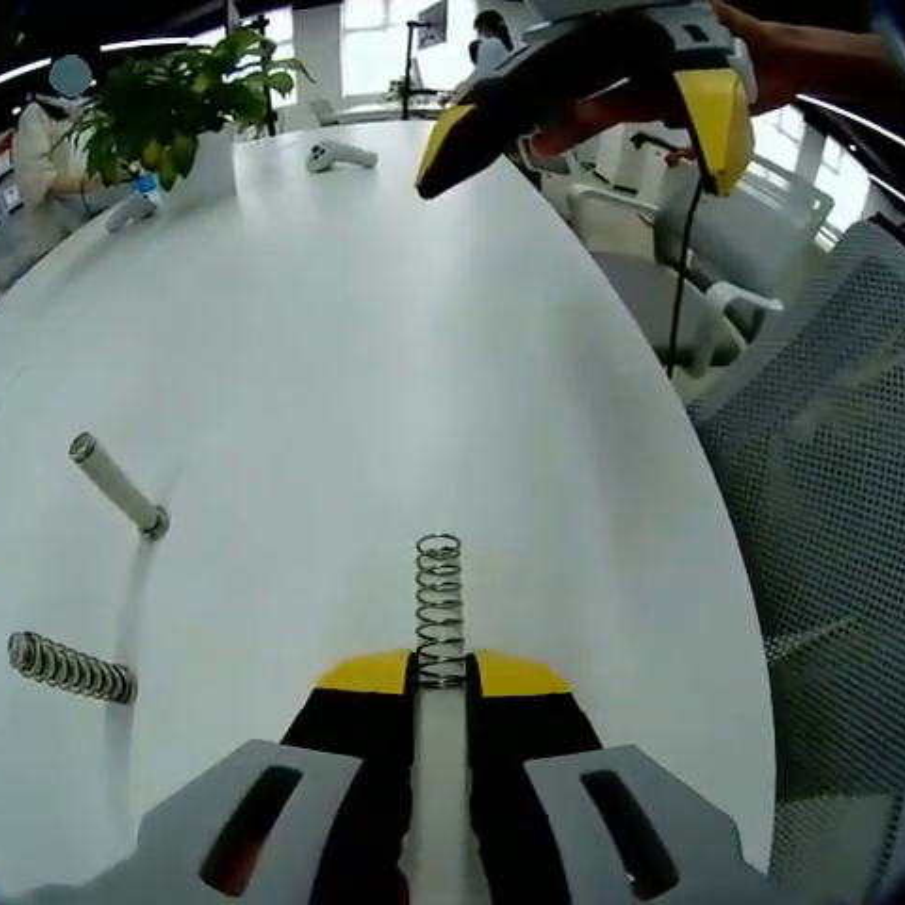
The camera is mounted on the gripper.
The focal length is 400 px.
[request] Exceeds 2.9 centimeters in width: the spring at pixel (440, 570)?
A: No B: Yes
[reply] A
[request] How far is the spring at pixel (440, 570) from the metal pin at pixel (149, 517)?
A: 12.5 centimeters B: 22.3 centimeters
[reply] A
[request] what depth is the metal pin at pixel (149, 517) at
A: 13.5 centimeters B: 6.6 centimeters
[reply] A
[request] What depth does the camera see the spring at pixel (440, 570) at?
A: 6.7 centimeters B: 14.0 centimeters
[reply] B
